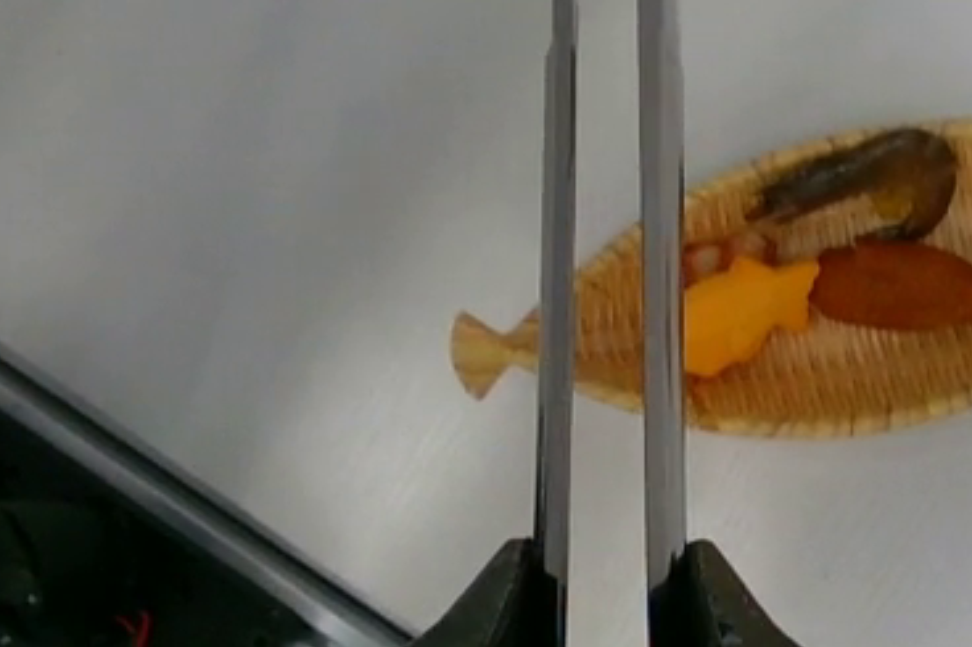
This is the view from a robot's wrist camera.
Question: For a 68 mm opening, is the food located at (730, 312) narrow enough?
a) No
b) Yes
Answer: b)

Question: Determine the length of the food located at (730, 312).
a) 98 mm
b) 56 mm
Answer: b)

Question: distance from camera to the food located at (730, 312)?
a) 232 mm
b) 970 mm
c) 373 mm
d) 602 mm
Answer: c)

